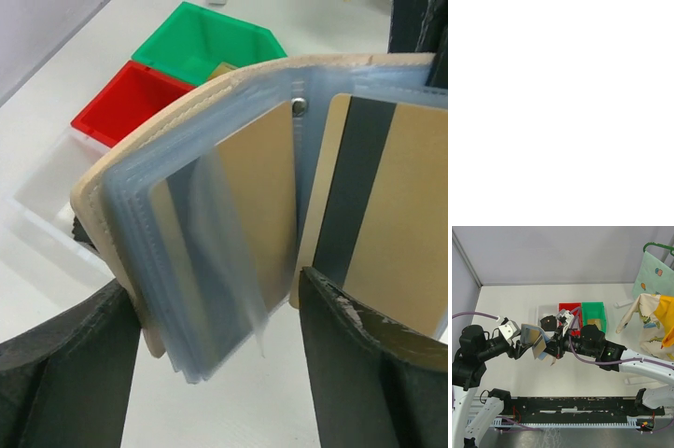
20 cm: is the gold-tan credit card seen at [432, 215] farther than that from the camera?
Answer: No
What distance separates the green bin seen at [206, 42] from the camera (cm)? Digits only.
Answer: 58.9
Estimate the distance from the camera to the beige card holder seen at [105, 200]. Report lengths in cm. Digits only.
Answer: 10.2
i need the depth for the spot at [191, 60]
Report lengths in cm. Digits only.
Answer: 61.2
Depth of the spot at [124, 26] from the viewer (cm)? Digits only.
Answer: 67.8
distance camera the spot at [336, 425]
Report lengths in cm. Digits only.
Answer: 9.6
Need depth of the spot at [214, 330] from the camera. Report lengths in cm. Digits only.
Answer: 13.5
